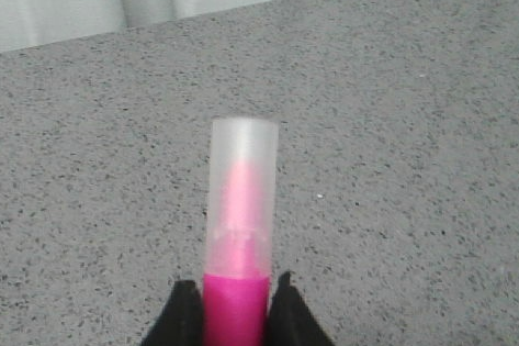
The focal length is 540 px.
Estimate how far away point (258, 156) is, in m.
0.103
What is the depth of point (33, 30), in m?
0.384
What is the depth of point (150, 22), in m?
0.433
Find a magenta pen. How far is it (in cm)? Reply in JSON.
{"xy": [243, 145], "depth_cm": 10.3}
